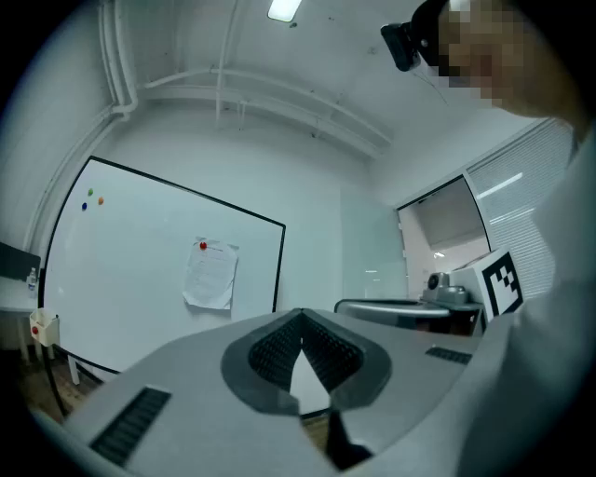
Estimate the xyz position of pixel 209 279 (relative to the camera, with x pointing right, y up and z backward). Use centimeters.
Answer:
(-37.9, -18.4, -53.4)

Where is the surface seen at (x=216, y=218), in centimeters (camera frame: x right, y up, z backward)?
(-38.0, 8.8, -59.9)

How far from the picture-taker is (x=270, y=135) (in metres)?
1.566

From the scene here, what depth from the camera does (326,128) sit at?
1.645m

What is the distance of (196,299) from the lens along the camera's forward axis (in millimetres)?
482

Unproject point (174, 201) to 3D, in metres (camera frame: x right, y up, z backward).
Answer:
(-0.544, 0.157, -0.493)

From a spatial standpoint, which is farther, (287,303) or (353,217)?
(353,217)

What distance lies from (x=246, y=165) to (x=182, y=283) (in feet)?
4.183

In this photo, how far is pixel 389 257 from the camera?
5.142 ft

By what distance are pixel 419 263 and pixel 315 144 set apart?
2.160 meters

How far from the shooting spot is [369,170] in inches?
84.94

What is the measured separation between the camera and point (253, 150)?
55.46 inches

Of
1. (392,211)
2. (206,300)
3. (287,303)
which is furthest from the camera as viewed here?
(392,211)

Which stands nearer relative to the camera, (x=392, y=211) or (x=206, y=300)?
(x=206, y=300)

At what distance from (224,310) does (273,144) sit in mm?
1772

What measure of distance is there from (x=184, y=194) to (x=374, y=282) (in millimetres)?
1758

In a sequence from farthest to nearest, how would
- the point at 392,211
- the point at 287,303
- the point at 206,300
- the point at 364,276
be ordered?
the point at 392,211 → the point at 364,276 → the point at 287,303 → the point at 206,300

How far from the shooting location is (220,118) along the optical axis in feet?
4.485

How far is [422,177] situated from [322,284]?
1807 mm

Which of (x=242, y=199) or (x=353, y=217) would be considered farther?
(x=353, y=217)

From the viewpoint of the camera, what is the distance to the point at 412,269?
150.6 cm

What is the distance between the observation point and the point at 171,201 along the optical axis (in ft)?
1.591

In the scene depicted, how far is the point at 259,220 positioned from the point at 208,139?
1392mm
